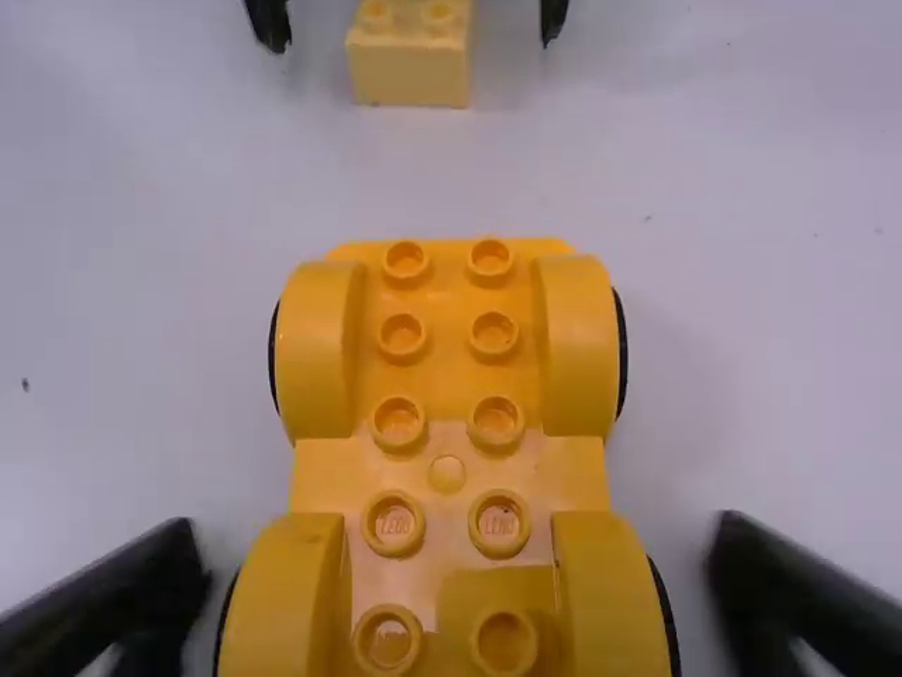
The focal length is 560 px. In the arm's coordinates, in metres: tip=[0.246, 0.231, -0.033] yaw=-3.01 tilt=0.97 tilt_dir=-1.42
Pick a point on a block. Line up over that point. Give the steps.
Block: at (405, 45)
Where the gripper would land: (456, 547)
Error right in the image ≈ -0.012 m
Error up in the image ≈ 0.122 m
Image right, in the arm's axes = (cos(yaw), sin(yaw)) = (cos(-3.01), sin(-3.01)) = (-0.991, -0.131)
Image up, in the arm's axes = (-sin(yaw), cos(yaw)) = (0.131, -0.991)
Move = error right × image right + error up × image up = -0.012 × (-0.991, -0.131) + 0.122 × (0.131, -0.991) = (0.028, -0.119) m
New position = tip + move = (0.246, 0.231) + (0.028, -0.119) = (0.274, 0.112) m
Length of the move = √(0.028² + (-0.119)²) = 0.122 m
Lined up already (within 0.02 m)? 0.122 ≥ 0.02, so no
